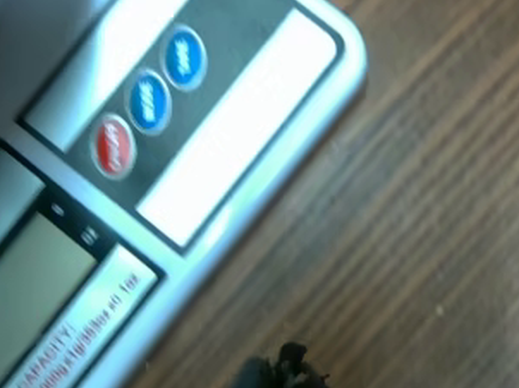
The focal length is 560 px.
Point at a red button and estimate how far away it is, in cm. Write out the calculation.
Location: (114, 139)
Opposite edges: (114, 115), (114, 177)
Apparent size = 177 - 115 = 62 px
Actual size ~ 1.6 cm
Distance from the camera = focal length * actual size / apparent size = 560 * 1.6 / 62 = 14.5 cm
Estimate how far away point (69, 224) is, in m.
0.139
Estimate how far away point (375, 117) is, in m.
0.152
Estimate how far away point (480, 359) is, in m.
0.140
